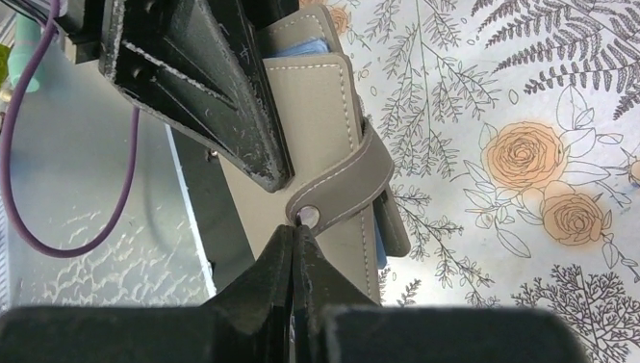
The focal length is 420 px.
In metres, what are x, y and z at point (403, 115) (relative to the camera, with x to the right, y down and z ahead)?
(0.055, -0.044, 0.279)

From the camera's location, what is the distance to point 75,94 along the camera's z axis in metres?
0.527

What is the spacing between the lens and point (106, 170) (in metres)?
0.449

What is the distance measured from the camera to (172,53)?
15.7 centimetres

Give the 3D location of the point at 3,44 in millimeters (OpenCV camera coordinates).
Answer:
(-579, -250, 721)

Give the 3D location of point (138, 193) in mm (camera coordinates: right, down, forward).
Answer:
(-184, 12, 411)

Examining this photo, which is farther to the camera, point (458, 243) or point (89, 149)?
point (89, 149)

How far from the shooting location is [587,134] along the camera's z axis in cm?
22.2

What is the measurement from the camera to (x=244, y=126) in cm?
15.6

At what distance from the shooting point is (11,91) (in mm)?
623

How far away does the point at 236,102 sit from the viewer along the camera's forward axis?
0.501 ft

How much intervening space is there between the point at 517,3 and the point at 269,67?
0.185 metres

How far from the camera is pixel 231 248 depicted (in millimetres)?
328

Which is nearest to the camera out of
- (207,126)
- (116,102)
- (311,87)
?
(311,87)

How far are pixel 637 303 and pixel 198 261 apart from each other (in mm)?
289

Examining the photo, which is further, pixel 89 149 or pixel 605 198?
pixel 89 149

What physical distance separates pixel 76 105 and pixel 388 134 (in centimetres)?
43.7

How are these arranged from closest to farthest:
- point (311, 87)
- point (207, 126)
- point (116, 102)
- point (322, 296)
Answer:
point (322, 296)
point (311, 87)
point (207, 126)
point (116, 102)

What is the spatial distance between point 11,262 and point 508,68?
620 millimetres

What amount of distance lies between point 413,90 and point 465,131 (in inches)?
1.79

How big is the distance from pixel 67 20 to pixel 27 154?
20.87 inches

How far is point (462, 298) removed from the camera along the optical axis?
0.777 ft

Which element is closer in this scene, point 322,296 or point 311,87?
point 322,296
